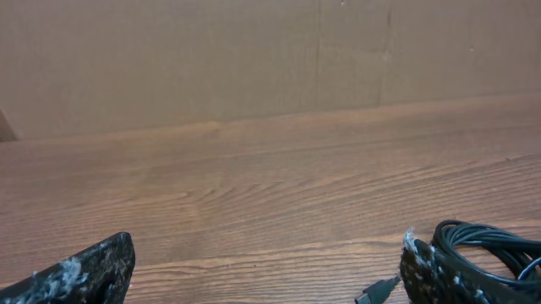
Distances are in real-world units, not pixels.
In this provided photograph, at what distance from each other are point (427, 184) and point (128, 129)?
0.591m

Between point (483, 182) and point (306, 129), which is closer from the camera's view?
point (483, 182)

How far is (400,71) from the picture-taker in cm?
60.2

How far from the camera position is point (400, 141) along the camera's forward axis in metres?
0.486

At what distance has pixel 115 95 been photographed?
572 mm

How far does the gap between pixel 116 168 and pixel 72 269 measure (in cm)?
46.0

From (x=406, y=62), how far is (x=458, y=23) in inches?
4.92

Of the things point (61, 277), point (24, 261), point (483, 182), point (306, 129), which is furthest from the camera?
point (306, 129)

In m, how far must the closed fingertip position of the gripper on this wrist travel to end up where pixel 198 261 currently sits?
0.229

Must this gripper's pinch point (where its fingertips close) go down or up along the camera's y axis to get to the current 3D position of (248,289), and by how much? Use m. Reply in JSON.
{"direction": "down", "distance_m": 0.098}

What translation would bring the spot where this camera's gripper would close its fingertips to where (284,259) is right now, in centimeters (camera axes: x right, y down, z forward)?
(1.5, 7.9, 19.4)

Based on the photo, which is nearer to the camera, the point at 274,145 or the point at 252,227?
the point at 252,227

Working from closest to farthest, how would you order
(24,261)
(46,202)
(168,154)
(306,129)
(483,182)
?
(24,261) → (483,182) → (46,202) → (168,154) → (306,129)

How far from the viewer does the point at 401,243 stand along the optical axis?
29.6 cm

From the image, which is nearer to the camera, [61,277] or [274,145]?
[61,277]

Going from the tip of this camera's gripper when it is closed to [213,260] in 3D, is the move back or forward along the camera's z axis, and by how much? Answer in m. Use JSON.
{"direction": "forward", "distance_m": 0.199}

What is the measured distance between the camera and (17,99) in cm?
56.0

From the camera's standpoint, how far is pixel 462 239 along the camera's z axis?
0.913ft

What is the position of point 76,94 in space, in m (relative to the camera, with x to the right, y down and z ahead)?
(-0.404, -0.121, 0.564)

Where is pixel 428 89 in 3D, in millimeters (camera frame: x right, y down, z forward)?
(361, -144, 627)

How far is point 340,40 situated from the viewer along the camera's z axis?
561 millimetres

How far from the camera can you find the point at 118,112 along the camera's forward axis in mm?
590

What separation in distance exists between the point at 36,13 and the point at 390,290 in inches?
27.41

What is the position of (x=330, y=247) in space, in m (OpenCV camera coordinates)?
(0.064, 0.104, 0.298)

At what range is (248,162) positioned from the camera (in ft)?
1.505

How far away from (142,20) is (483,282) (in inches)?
23.70

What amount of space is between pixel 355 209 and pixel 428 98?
0.438 metres
